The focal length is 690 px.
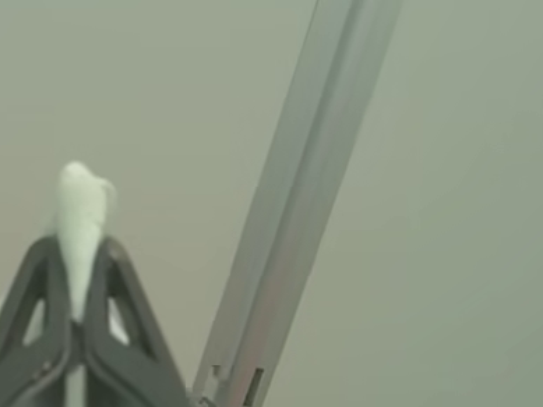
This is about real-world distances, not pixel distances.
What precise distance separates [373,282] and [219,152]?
152 mm

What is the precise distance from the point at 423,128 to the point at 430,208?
56 millimetres

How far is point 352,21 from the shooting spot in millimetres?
462

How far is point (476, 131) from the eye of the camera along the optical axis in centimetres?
53.1

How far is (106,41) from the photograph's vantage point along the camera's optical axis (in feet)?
1.237

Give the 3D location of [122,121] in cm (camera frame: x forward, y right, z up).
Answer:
(39.8, -8.5, 4.8)

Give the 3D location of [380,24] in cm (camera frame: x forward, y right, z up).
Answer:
(47.3, 6.4, 11.2)

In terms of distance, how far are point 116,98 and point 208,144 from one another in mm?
68

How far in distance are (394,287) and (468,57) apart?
161 mm

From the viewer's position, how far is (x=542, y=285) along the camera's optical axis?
576mm

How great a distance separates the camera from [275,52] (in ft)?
1.440

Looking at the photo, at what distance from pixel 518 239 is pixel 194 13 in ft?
0.973

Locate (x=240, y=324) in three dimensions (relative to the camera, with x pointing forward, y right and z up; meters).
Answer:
(0.480, -0.021, -0.082)

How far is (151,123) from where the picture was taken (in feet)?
1.342

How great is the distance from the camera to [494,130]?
0.537 meters

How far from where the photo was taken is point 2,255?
0.383m

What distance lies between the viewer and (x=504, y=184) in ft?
1.801
